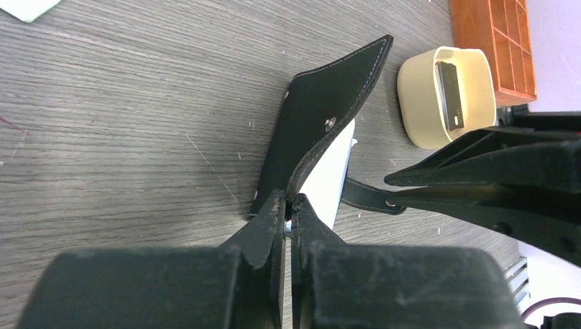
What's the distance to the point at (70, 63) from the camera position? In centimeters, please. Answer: 13.6 centimeters or so.
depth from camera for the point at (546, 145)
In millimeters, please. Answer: Somewhere near 144 millimeters.
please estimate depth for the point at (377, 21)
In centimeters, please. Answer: About 31.2 centimeters from the camera.
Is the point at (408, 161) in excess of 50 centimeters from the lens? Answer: No.
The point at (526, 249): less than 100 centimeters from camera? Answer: Yes.
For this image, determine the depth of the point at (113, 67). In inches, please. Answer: 5.8 inches, roughly.
